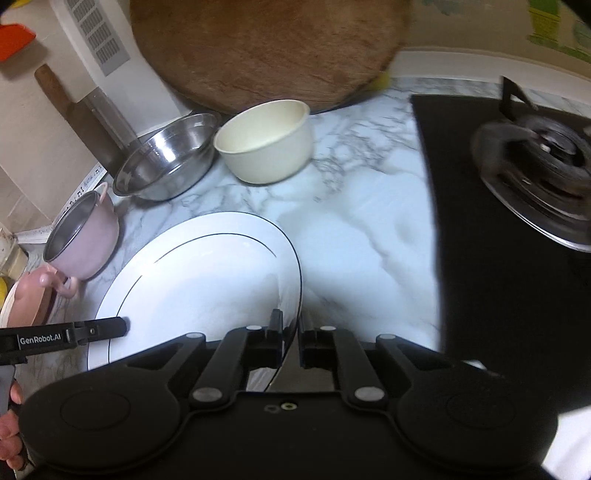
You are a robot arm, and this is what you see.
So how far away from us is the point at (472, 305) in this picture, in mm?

about 154mm

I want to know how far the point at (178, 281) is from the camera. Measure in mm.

about 215mm

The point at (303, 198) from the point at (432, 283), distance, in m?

about 0.150m

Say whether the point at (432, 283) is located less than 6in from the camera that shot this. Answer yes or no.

no

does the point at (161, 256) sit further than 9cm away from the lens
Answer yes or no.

yes

